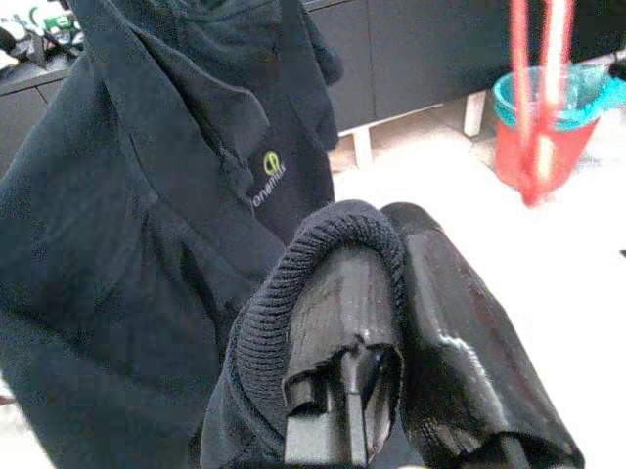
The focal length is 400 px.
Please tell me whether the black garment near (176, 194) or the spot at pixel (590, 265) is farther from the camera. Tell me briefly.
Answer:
Farther: the spot at pixel (590, 265)
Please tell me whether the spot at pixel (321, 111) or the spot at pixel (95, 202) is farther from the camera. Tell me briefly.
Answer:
Farther: the spot at pixel (321, 111)
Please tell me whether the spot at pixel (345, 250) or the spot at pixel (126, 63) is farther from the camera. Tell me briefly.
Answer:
Farther: the spot at pixel (126, 63)
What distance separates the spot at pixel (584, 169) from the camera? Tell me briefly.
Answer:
Approximately 111.8 cm.
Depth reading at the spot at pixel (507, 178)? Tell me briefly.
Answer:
About 110.8 cm.
